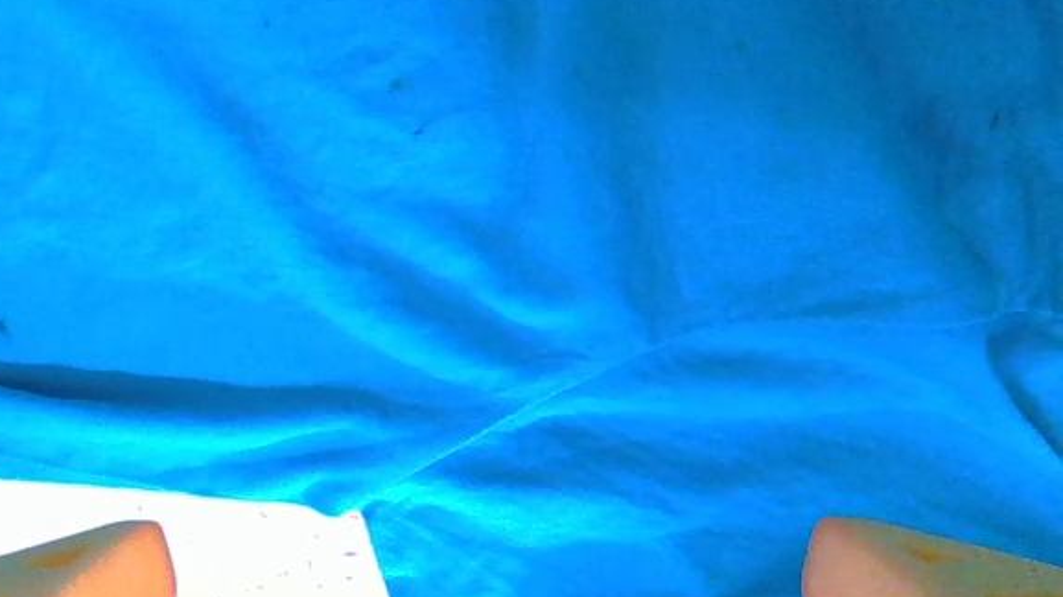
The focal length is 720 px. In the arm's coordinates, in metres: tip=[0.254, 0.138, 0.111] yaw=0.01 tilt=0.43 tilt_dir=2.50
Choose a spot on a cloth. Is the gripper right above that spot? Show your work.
Cloth: at (474, 117)
Where the gripper would land: (618, 353)
Error right in the picture ≈ -0.037 m
Error up in the picture ≈ 0.058 m
Picture right, in the arm's axes = (cos(yaw), sin(yaw)) = (cos(0.01), sin(0.01)) = (1.000, 0.010)
Picture up, in the arm's axes = (-sin(yaw), cos(yaw)) = (-0.010, 1.000)
Move = error right * picture right + error up * picture up = -0.037 * (1.000, 0.010) + 0.058 * (-0.010, 1.000) = (-0.038, 0.058) m
Goal = tip + move = (0.254, 0.138) + (-0.038, 0.058) = (0.216, 0.196) m
Distance to move = sqrt((-0.038)^2 + 0.058^2) = 0.069 m
Lined up (within 0.02 m)? 0.069 >= 0.02, so no
